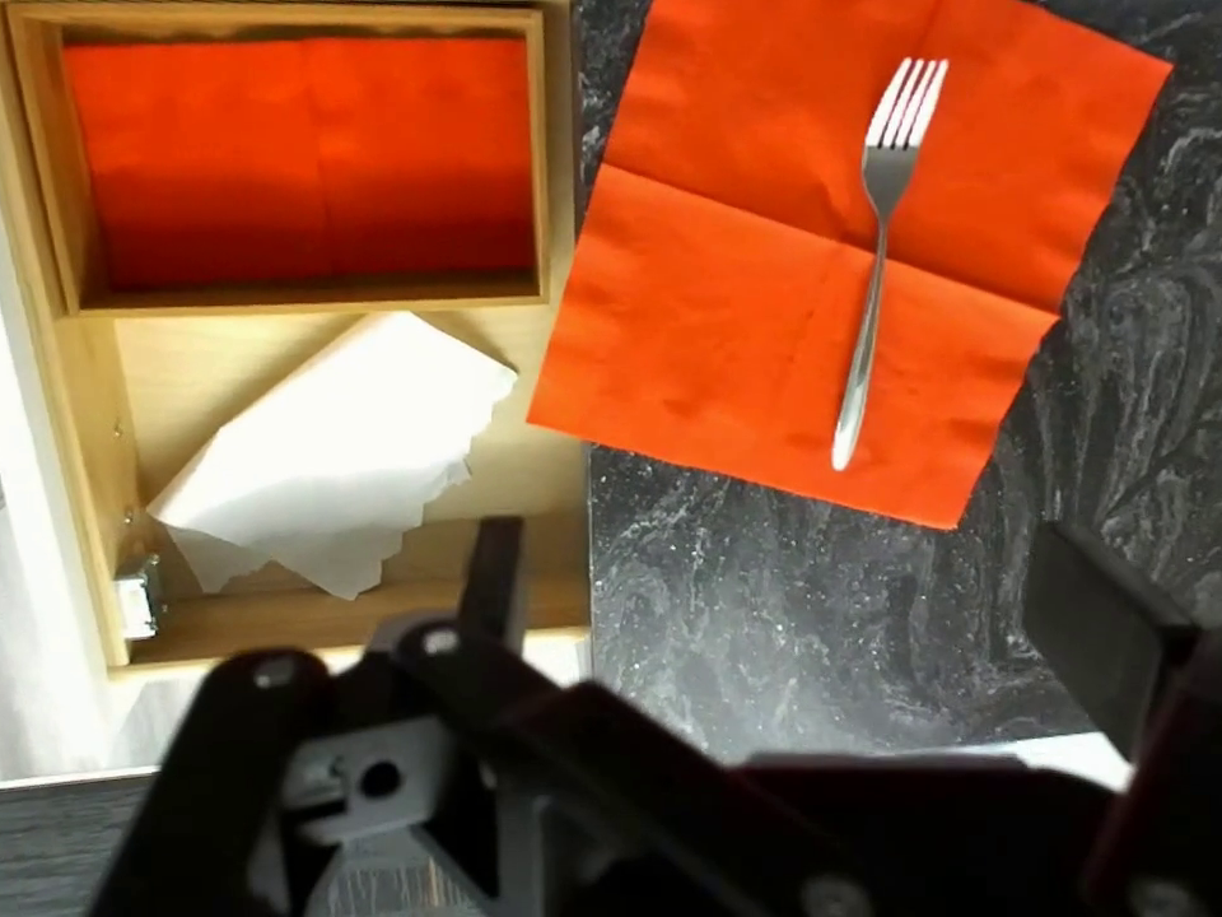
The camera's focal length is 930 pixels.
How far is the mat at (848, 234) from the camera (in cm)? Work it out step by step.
True size ~ 24.0 cm
Edges: (601, 164), (1063, 295)
Size in pixels = sqrt((1063 - 601)**2 + (295 - 164)**2) = 480 px
Distance from the camera = focal length * true size / size in pixels = 930 * 24.0 / 480 = 46.5 cm
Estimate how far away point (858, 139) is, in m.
0.43
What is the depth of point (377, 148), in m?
0.53
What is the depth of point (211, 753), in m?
0.09
